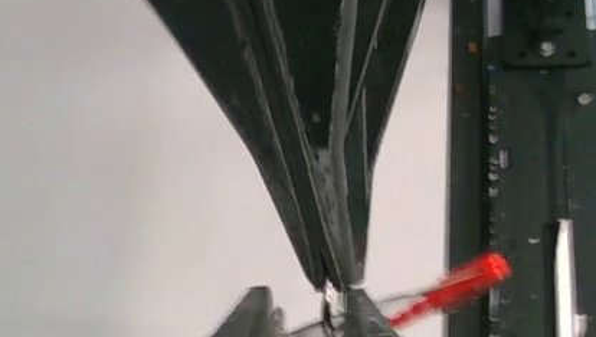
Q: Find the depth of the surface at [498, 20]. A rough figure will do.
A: About 56 centimeters.
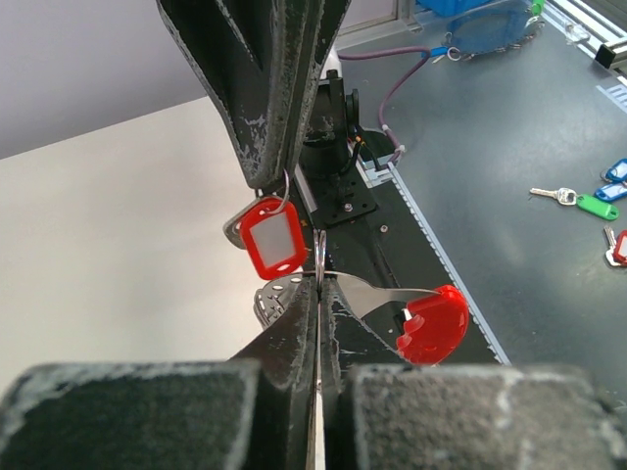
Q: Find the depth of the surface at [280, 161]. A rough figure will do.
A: About 14 centimeters.
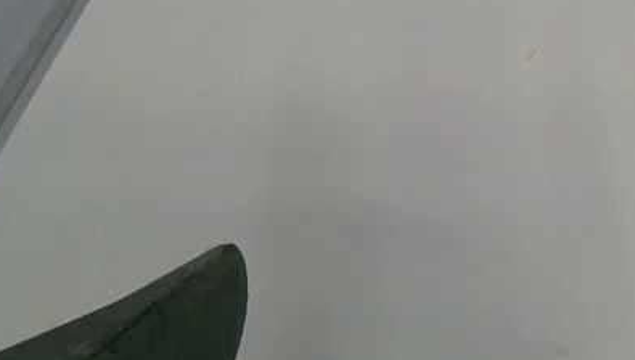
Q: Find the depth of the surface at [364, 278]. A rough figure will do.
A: About 27 centimeters.
